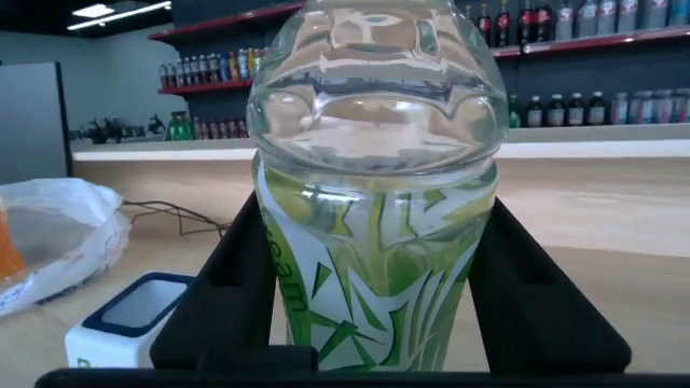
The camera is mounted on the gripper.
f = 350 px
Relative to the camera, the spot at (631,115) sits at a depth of 139.8 centimeters.
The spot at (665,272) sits 42.0 centimeters from the camera.
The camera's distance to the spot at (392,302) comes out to 8.8 centimeters.
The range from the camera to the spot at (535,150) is 41.1 centimeters.
